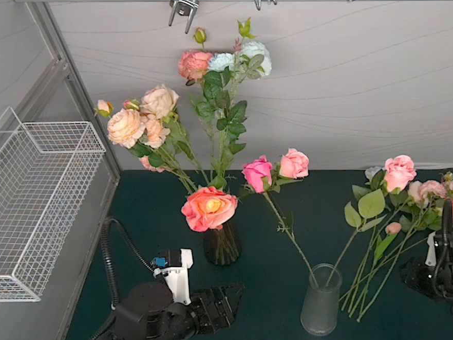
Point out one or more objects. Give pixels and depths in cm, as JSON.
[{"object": "peach pink peony spray", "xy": [145, 124], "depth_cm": 72.1}, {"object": "clear ribbed glass vase", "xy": [320, 304], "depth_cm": 85.6}, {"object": "white wire basket", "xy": [35, 173], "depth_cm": 78.8}]
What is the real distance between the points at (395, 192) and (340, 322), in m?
0.41
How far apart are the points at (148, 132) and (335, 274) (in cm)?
47.2
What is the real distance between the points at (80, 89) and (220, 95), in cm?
46.9
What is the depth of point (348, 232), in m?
0.73
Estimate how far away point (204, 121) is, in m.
0.85
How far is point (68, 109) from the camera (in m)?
1.01
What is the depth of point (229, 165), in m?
0.86
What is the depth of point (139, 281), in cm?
58.3
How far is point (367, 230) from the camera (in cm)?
72.2
